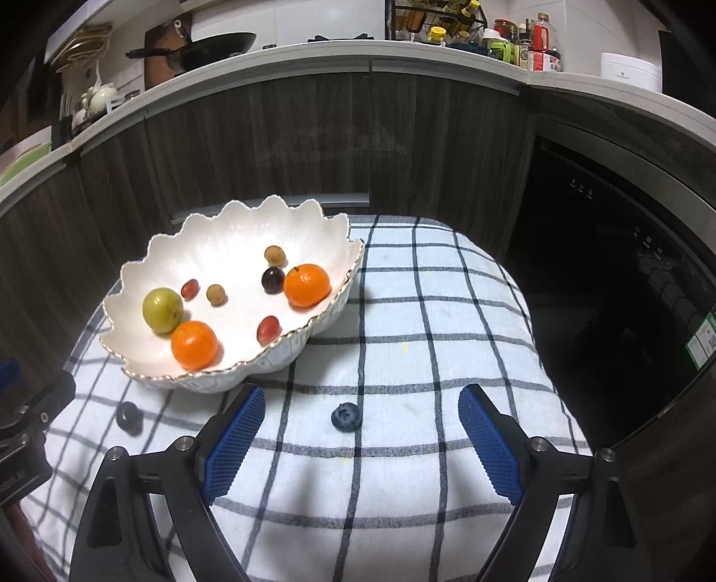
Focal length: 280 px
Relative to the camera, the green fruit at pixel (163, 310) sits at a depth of 22.3cm.
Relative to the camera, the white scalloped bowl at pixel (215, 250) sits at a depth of 33.3cm.
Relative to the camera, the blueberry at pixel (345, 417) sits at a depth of 18.6cm.
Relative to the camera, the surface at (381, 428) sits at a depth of 19.1cm.
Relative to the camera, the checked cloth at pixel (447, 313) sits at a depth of 27.3cm.
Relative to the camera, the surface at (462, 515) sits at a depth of 13.5cm.
